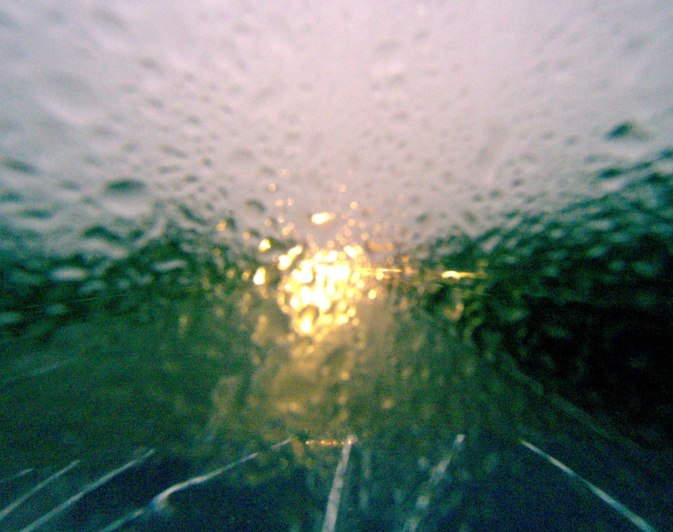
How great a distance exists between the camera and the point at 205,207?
1107 inches

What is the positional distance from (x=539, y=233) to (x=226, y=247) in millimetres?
34161

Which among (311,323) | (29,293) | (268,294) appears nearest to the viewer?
(311,323)

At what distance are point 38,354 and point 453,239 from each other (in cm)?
6122

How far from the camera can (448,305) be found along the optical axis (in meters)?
12.1

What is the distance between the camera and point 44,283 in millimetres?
58934

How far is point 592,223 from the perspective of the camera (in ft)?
104

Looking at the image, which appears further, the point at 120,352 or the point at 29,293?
the point at 29,293

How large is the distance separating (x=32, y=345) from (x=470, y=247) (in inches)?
2020

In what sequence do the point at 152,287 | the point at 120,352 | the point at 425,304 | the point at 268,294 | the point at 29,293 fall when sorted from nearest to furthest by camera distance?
1. the point at 120,352
2. the point at 425,304
3. the point at 268,294
4. the point at 152,287
5. the point at 29,293

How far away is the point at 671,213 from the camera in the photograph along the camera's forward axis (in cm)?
2095

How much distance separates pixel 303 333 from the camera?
8443mm

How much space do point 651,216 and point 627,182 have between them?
356 cm

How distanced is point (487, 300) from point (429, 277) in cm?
793

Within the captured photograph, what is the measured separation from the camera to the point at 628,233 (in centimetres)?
2661

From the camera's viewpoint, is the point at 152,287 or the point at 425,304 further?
the point at 152,287

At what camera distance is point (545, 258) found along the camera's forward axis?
3507 cm

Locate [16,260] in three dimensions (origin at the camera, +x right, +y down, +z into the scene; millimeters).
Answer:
(-48870, -797, 52489)

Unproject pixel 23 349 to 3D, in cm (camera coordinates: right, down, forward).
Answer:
(-761, 205, 831)

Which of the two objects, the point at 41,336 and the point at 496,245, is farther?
the point at 496,245

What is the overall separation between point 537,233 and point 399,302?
2965 cm

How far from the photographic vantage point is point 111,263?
89.0ft

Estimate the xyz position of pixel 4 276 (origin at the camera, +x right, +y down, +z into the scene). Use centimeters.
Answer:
(-5099, 166, 5285)
